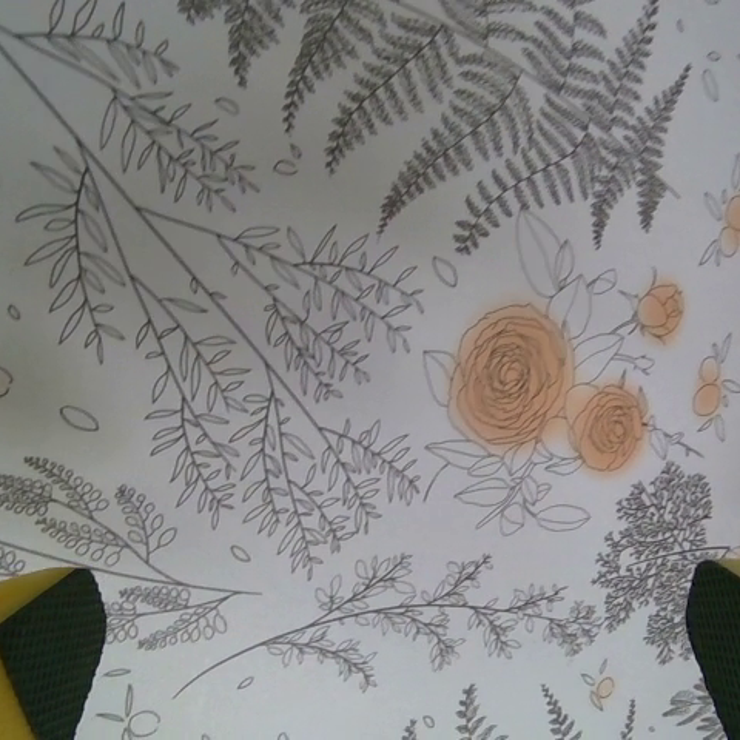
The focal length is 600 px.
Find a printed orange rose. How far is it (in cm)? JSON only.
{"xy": [515, 370], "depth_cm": 16.5}
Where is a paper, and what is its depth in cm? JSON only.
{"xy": [387, 332], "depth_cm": 14.8}
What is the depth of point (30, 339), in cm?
11.7
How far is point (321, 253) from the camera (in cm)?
13.8
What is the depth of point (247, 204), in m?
0.130
